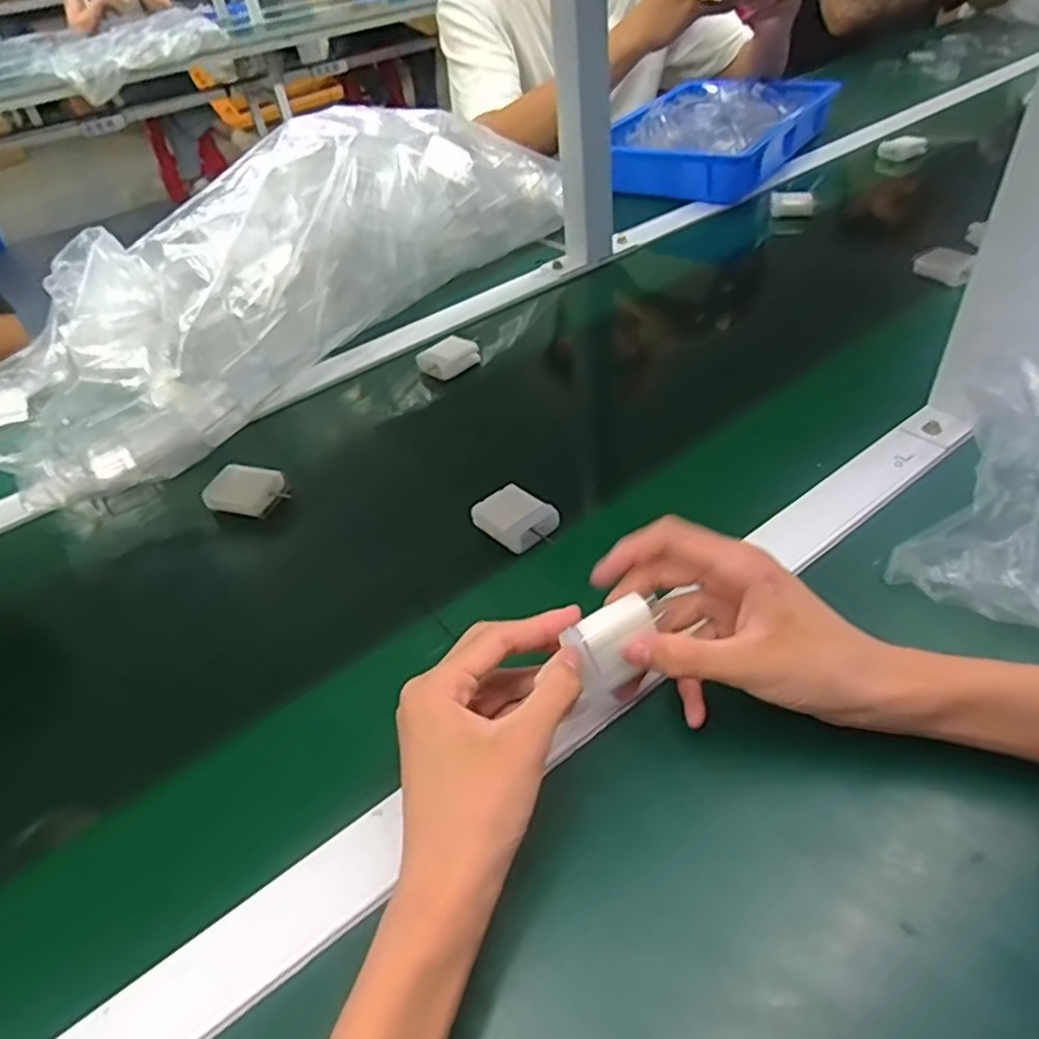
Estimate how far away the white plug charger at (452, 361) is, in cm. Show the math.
Edges: (422, 373), (476, 342)
Physical span ~ 6.0 cm
Span in pixels = sqrt((476 - 422)**2 + (373 - 342)**2) = 62 px
Focal length ~ 710 px
Depth = focal length * physical span / span in pixels = 710 * 6.0 / 62 = 68.7 cm
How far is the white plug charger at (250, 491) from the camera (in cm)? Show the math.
Edges: (207, 485), (289, 497)
Physical span ~ 6.5 cm
Span in pixels = sqrt((289 - 207)**2 + (497 - 485)**2) = 83 px
Depth = focal length * physical span / span in pixels = 710 * 6.5 / 83 = 55.6 cm
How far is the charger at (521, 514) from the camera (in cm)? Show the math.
Edges: (487, 496), (544, 539)
Physical span ~ 5.1 cm
Span in pixels = sqrt((544 - 487)**2 + (539 - 496)**2) = 71 px
Depth = focal length * physical span / span in pixels = 710 * 5.1 / 71 = 51.0 cm
